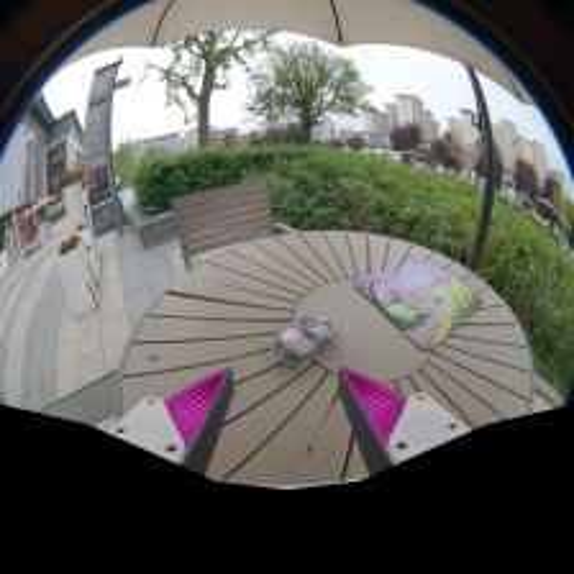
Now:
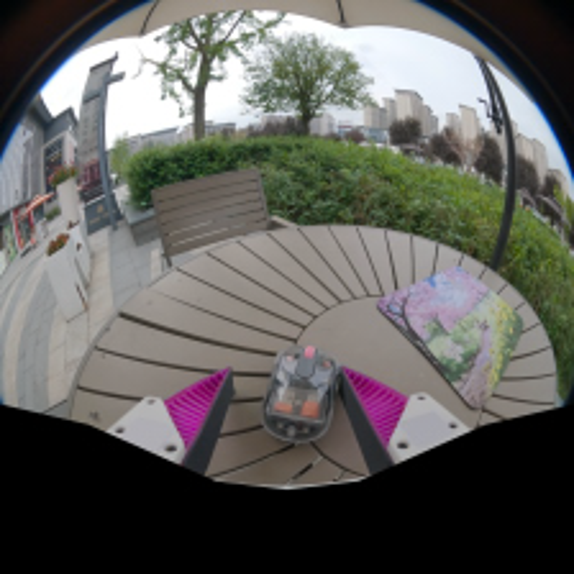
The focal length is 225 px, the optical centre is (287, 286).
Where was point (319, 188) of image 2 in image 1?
[319, 196]
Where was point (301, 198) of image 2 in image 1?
[302, 206]
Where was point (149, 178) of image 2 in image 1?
[157, 184]
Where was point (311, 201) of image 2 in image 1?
[311, 208]
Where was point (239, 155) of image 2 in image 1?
[243, 162]
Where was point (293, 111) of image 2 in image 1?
[295, 118]
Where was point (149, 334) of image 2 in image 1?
[195, 302]
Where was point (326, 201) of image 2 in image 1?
[326, 208]
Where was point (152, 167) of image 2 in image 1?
[160, 174]
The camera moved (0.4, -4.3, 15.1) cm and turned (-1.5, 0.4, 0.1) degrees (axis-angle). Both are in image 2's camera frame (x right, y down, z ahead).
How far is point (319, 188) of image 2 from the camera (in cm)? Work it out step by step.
In image 1: (319, 196)
Lens distortion: too large to triangulate
Depth ≈ 222.7 cm
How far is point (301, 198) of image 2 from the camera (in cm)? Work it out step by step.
In image 1: (302, 206)
Lens distortion: small
Without the rotation = (302, 206) rotated by (1.5, -0.4, -0.1) degrees = (300, 199)
Shift in x = 300 − 301 = -1 px, too small to triangulate
Depth ≈ 230.5 cm
